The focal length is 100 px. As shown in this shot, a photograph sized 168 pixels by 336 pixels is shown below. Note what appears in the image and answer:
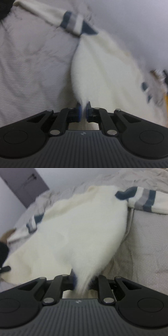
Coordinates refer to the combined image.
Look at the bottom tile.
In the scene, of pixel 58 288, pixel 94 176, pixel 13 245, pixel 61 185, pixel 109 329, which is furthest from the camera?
pixel 61 185

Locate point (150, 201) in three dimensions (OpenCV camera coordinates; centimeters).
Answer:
(26.7, -19.4, 31.1)

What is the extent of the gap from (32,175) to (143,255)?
5.717ft

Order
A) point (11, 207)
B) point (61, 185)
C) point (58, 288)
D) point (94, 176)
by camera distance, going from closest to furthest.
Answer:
point (58, 288) → point (94, 176) → point (61, 185) → point (11, 207)

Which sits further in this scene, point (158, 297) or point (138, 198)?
point (138, 198)

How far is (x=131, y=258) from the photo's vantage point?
256 millimetres

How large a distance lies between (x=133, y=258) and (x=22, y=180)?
193.1 centimetres

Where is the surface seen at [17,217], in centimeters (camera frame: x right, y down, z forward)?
(-131.0, -66.7, 168.1)

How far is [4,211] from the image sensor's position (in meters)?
1.391

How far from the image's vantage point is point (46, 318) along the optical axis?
4.3cm

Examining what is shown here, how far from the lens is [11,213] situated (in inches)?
60.35

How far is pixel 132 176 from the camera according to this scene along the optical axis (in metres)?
0.486

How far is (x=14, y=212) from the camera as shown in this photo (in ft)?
5.198

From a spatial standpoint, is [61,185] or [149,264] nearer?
[149,264]

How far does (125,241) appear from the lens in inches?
11.44

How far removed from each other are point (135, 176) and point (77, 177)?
871 mm

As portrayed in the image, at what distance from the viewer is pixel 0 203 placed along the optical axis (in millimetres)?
1284

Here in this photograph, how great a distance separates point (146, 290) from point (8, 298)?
0.095 metres

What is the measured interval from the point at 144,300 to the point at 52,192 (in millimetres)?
1102

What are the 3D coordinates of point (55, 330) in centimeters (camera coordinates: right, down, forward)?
(-1.2, 3.6, 3.6)

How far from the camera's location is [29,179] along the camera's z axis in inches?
46.92

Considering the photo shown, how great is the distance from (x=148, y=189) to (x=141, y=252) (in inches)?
14.03
